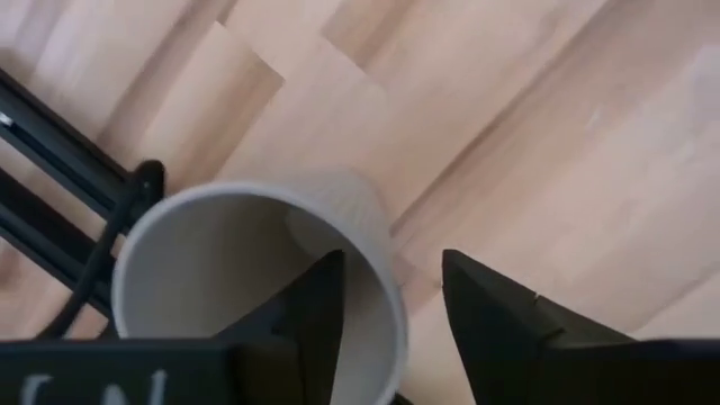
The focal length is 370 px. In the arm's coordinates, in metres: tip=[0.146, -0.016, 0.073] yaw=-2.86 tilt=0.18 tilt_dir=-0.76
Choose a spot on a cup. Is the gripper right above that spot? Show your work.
Cup: pixel (225, 270)
Where the gripper would land: (396, 269)
Gap right in the image ≈ -0.072 m
Gap up in the image ≈ -0.017 m
Image right, in the arm's axes = (cos(yaw), sin(yaw)) = (cos(-2.86), sin(-2.86)) = (-0.961, -0.278)
Image up, in the arm's axes = (-sin(yaw), cos(yaw)) = (0.278, -0.961)
Move = gap right × image right + gap up × image up = -0.072 × (-0.961, -0.278) + (-0.017) × (0.278, -0.961) = (0.064, 0.036) m
Target = tip + move = (0.146, -0.016) + (0.064, 0.036) = (0.210, 0.020) m
Length of the move = √(0.064² + 0.036²) = 0.073 m
Lined up (within 0.02 m)? 0.073 ≥ 0.02, so no
